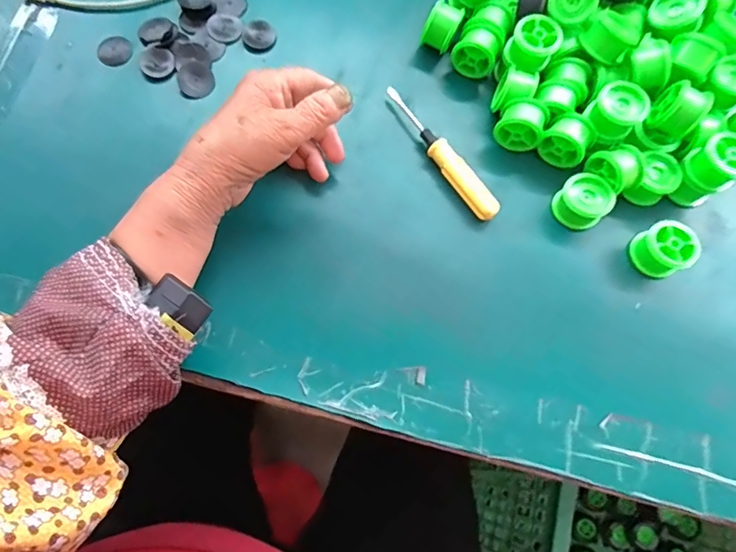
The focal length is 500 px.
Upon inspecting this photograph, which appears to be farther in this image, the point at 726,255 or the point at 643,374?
the point at 726,255

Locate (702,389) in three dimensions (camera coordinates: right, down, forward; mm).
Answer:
(217, 76, 369)

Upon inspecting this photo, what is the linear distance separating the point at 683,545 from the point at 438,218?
96.1cm

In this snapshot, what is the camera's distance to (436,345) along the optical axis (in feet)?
1.130

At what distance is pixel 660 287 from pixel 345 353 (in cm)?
22.7

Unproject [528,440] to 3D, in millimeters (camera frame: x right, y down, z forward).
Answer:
(98, 105, 333)

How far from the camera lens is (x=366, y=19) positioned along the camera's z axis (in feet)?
1.432

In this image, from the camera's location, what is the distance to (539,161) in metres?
0.413

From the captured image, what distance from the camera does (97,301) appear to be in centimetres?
24.8

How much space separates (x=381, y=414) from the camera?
31.9 cm

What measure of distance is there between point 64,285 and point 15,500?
11.0 cm

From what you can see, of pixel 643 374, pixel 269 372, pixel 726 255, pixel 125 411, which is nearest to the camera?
pixel 125 411

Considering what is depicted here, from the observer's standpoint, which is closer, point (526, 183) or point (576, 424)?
point (576, 424)

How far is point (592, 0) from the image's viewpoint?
402mm

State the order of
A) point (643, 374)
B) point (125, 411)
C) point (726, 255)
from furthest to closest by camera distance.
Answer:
point (726, 255), point (643, 374), point (125, 411)

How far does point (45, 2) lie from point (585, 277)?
46.6cm

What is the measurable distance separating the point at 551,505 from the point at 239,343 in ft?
1.544

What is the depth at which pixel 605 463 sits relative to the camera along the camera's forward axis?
338 millimetres

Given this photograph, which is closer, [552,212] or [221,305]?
[221,305]

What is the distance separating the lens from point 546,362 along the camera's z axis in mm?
352

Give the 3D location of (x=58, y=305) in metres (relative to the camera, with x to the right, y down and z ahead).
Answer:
(-0.168, 0.016, 0.249)

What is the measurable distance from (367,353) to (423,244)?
0.303 feet

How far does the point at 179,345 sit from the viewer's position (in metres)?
0.248
